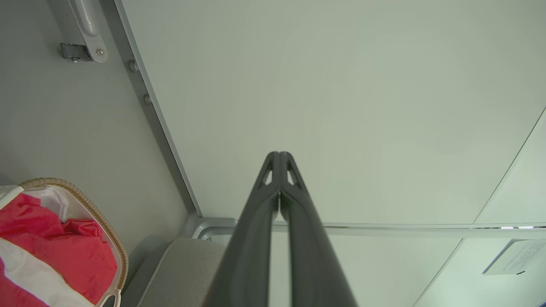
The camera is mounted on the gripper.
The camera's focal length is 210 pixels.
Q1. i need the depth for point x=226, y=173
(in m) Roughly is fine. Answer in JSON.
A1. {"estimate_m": 0.78}

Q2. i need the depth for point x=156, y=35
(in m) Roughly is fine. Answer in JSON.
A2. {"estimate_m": 0.54}

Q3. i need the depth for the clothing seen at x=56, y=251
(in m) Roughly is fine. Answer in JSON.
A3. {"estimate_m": 0.29}

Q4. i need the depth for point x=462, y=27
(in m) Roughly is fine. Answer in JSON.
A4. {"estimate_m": 0.45}

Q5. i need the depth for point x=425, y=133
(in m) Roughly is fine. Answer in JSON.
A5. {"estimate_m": 0.60}

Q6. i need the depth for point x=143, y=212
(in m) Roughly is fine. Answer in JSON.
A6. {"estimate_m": 0.67}

